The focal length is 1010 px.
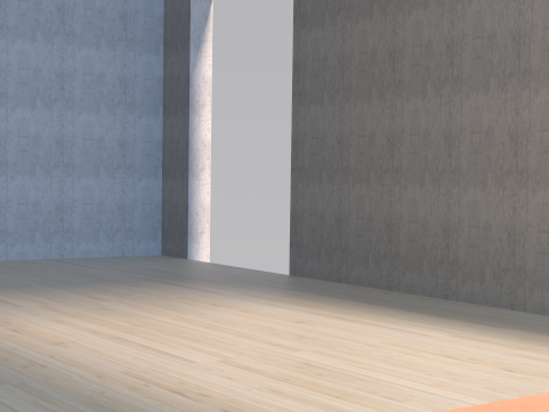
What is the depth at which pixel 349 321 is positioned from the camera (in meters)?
4.65

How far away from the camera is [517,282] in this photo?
504cm

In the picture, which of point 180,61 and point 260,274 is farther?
point 180,61

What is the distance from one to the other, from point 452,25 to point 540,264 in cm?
142

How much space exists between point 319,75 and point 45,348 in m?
3.17

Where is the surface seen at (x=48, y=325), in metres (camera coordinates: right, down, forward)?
(-0.96, 0.52, 4.48)

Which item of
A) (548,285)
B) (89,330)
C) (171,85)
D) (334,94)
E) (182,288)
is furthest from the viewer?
(171,85)

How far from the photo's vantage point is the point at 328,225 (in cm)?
643

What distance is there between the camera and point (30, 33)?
25.5 feet

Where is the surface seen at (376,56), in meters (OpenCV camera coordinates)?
(0.61, -0.89, 6.02)

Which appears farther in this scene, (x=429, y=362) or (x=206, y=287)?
(x=206, y=287)

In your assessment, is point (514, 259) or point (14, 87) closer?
point (514, 259)

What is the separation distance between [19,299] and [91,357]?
5.92ft

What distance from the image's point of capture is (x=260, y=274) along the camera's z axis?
684cm

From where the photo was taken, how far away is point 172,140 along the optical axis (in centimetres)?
823

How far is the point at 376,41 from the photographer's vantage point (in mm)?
6020

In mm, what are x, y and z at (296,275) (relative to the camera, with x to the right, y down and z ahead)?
(147, 463, 6745)

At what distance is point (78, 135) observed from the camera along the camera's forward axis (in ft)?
26.2

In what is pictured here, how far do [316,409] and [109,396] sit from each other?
63 centimetres

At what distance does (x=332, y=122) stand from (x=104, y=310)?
2.12 meters

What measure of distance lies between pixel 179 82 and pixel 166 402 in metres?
5.38

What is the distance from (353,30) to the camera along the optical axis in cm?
621

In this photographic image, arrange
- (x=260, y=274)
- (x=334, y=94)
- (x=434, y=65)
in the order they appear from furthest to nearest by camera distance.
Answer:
(x=260, y=274) > (x=334, y=94) > (x=434, y=65)
